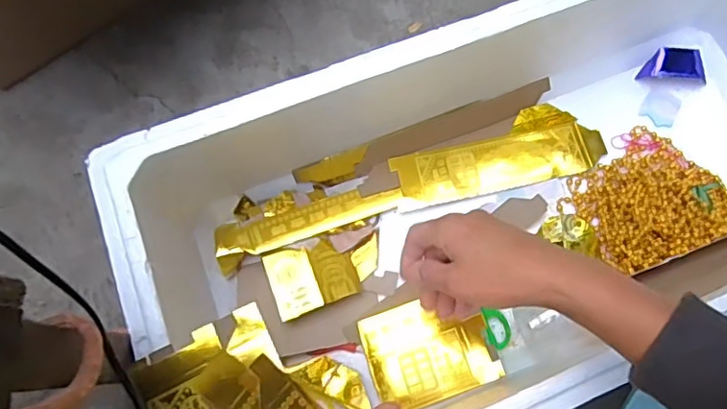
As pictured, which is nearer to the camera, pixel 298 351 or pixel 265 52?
pixel 298 351

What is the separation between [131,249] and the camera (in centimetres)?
48.2

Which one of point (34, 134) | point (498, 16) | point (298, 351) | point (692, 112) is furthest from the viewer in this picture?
point (34, 134)

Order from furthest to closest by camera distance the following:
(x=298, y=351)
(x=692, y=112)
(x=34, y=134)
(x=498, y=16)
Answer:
1. (x=34, y=134)
2. (x=692, y=112)
3. (x=298, y=351)
4. (x=498, y=16)

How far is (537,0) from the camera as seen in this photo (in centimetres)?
52.1

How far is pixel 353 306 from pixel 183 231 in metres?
0.186

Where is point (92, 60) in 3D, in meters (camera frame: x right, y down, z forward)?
(-0.325, -0.178, 0.752)

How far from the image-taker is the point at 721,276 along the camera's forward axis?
0.485 m

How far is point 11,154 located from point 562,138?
2.097 feet

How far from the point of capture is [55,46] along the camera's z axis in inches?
29.07

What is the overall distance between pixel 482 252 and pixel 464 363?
22.1 centimetres

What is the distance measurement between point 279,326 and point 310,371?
52 mm

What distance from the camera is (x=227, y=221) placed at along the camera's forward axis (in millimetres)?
638

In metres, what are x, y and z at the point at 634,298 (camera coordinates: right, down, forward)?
(0.162, 0.056, 0.322)

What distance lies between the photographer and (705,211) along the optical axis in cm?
56.0

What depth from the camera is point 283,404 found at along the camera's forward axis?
36.1 cm

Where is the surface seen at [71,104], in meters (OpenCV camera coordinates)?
(-0.343, -0.122, 0.744)

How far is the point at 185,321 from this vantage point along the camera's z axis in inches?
23.11

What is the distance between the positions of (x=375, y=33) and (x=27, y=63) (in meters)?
0.408

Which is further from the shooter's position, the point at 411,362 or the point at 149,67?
the point at 149,67

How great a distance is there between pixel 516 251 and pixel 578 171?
0.287 metres

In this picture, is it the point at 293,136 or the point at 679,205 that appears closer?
the point at 679,205

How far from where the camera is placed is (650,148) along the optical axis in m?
0.605
